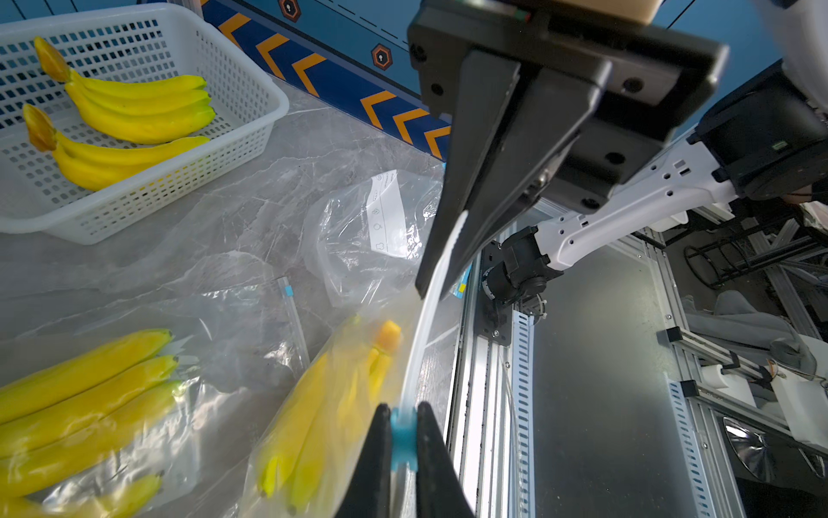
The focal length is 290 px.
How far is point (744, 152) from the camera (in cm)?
28.4
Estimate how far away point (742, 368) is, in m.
0.675
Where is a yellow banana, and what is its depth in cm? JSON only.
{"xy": [64, 380], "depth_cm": 28.1}
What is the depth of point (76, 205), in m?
0.290
